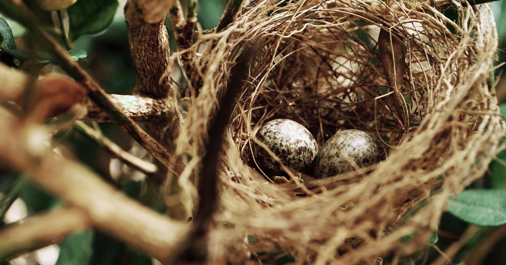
The image puts the dried stem at 394,69 at a depth of 14.8 cm.
Going straight from the dried stem at 394,69 to the tree branch at 131,110 covers 8.5 cm.
For the speckled egg at 343,148 versus the tree branch at 131,110, the deeper object is the speckled egg.
Of point 52,175 and point 270,132, nearest the camera position is point 52,175.
